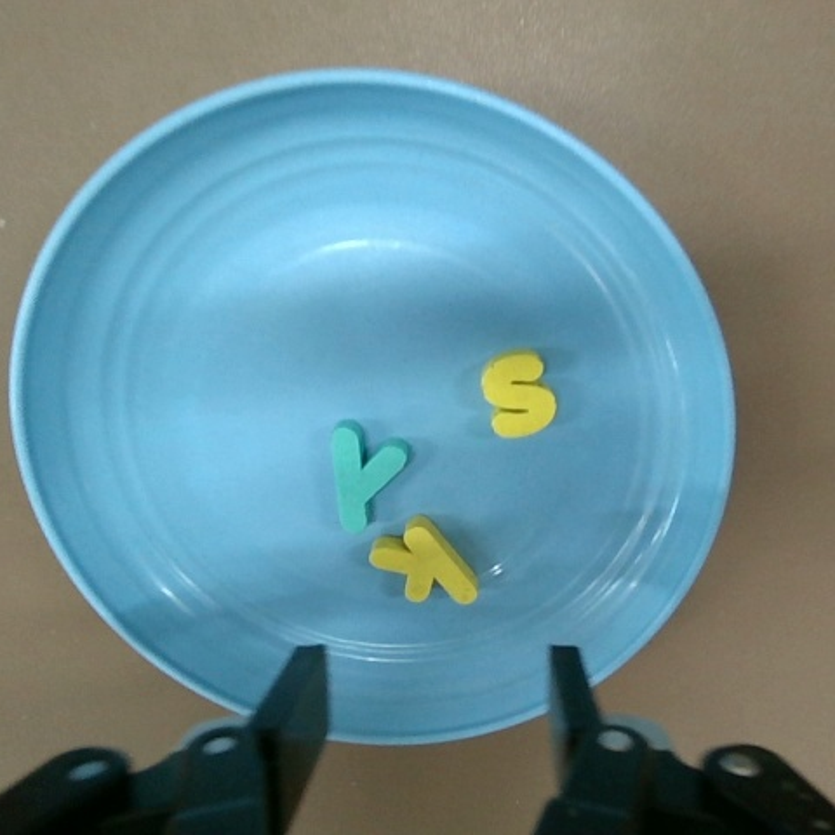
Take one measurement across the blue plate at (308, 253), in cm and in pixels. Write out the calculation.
Physical size ~ 19.2 cm
Opposite edges: (23, 304), (722, 504)
Size in pixels = sqrt((722 - 23)**2 + (504 - 304)**2) = 727 px
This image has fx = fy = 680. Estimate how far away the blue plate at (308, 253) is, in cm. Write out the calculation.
Depth = focal length * physical size / size in pixels = 680 * 19.2 / 727 = 18.0 cm
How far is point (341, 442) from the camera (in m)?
0.201
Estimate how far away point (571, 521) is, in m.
0.216
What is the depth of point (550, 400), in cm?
19.6
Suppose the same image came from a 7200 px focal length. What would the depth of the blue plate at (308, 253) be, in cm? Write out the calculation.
Depth = focal length * physical size / size in pixels = 7200 * 19.2 / 727 = 190.2 cm
